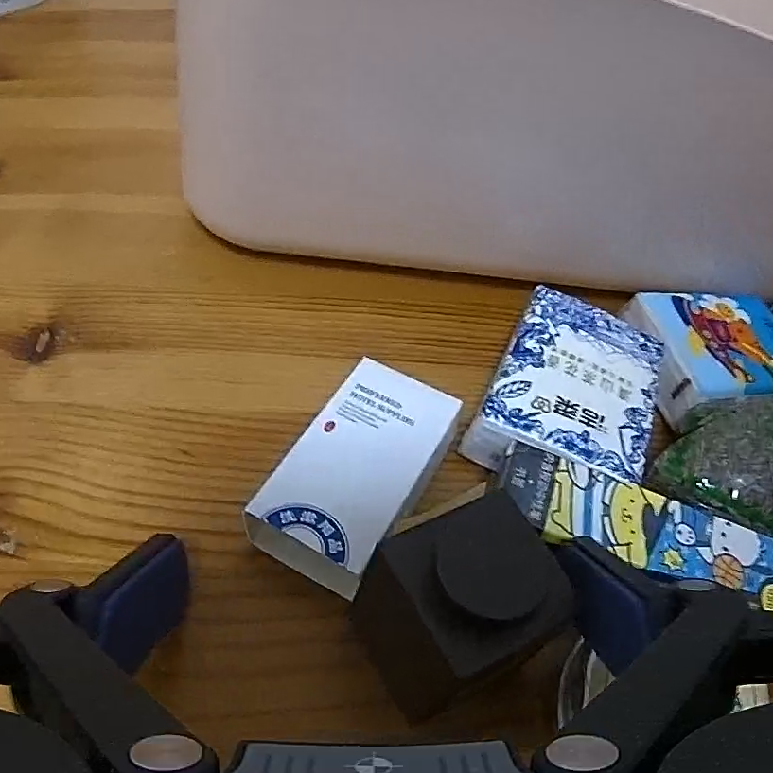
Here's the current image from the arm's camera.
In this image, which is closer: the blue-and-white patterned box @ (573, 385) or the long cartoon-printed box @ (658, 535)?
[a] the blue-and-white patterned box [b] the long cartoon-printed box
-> b
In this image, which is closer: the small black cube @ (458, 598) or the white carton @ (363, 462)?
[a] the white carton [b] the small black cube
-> b
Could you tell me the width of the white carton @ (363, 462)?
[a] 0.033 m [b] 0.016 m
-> a
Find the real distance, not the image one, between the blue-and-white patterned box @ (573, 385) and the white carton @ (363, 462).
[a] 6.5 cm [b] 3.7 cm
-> a
